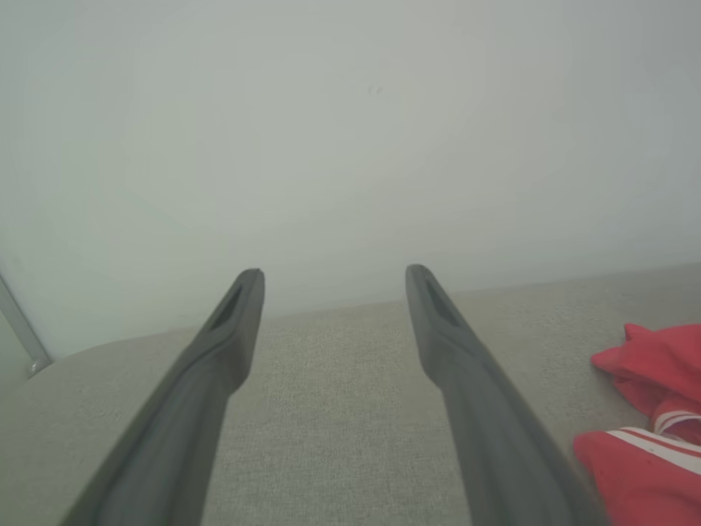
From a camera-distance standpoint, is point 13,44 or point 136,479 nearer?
point 136,479

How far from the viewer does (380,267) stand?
60.2 cm

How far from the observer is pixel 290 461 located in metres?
0.261

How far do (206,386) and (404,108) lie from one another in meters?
0.507

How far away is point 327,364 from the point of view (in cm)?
35.3

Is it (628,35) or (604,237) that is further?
(604,237)

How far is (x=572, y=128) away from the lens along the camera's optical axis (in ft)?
1.709

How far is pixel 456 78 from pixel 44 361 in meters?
0.853

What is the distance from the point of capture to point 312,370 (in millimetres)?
348

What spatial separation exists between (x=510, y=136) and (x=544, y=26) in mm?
149

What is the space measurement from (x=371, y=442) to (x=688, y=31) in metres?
0.694

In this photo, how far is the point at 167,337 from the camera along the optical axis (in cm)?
45.9

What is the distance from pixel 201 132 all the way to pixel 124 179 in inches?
5.62

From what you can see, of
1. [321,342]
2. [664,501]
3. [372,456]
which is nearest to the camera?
[664,501]

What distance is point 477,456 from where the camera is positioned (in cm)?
6.2

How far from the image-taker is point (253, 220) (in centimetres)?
56.5

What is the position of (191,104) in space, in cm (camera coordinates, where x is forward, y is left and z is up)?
(49.3, 22.3, 22.3)

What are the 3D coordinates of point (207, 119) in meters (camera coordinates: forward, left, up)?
(0.502, 0.204, 0.205)

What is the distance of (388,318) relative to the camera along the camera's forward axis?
0.420 m

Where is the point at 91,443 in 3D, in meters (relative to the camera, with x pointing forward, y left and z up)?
(0.301, 0.220, -0.154)

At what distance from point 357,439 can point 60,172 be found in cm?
57.4

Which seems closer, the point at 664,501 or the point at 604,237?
the point at 664,501

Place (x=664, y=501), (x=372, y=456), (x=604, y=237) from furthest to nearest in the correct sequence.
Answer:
(x=604, y=237) → (x=372, y=456) → (x=664, y=501)
